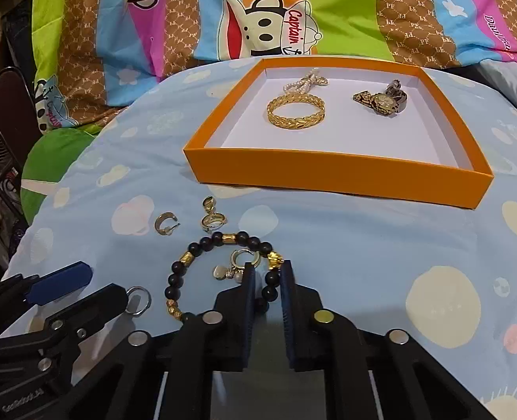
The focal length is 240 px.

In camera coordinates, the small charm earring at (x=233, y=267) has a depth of 5.3 inches.
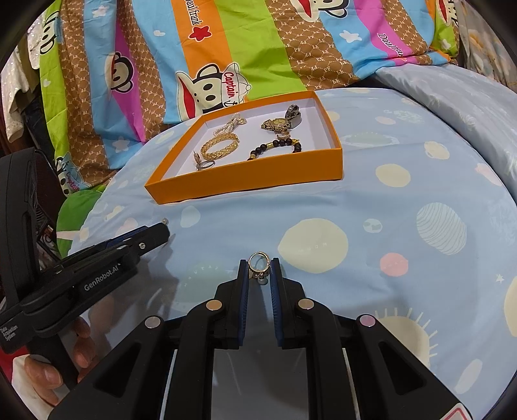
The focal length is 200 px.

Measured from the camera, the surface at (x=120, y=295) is 5.9 inches away.
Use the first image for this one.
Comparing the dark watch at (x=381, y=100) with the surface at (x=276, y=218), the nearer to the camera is the surface at (x=276, y=218).
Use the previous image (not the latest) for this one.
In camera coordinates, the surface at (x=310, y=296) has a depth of 3.6 inches.
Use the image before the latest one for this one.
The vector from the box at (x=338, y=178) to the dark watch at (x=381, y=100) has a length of 5.0 inches.
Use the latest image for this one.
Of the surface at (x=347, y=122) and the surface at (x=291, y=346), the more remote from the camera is the surface at (x=347, y=122).
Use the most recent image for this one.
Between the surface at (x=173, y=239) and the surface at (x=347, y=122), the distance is 10.2 inches.
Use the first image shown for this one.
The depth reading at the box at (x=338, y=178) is 5.5 inches.
